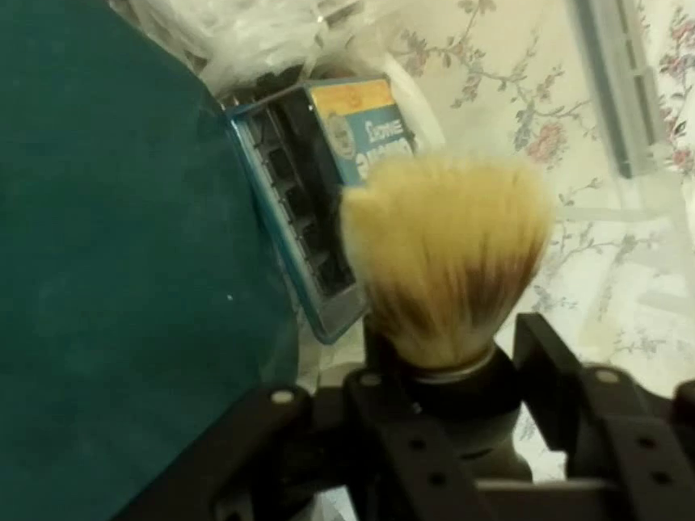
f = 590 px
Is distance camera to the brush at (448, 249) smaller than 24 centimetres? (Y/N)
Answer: Y
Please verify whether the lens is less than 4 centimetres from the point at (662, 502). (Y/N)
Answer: N
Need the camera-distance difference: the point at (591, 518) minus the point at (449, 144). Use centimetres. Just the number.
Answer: -36.4
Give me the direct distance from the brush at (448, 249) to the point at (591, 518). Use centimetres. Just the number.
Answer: 6.7
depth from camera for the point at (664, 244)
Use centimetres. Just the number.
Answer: 56.4
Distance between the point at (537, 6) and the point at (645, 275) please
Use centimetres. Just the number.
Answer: 27.3
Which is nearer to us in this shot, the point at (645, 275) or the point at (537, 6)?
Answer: point at (537, 6)
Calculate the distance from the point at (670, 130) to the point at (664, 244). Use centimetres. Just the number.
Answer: 10.7
